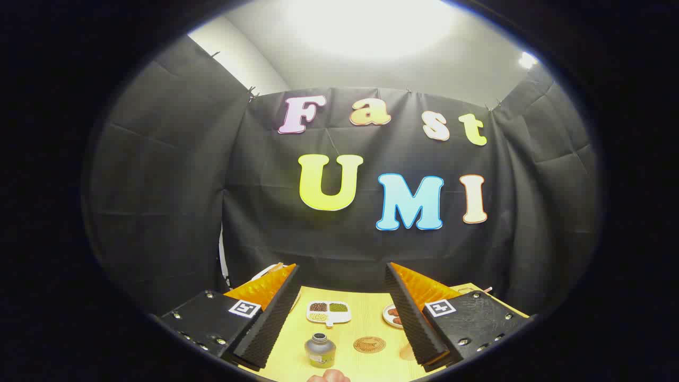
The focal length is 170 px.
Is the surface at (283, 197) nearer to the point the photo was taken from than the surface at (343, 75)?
Yep
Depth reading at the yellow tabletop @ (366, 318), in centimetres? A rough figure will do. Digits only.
45
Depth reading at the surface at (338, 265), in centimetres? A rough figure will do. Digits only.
75
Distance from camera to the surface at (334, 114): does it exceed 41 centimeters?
Yep
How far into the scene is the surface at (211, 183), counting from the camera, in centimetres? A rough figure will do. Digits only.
74
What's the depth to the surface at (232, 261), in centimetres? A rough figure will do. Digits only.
80
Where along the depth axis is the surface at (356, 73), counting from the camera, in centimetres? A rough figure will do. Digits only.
159
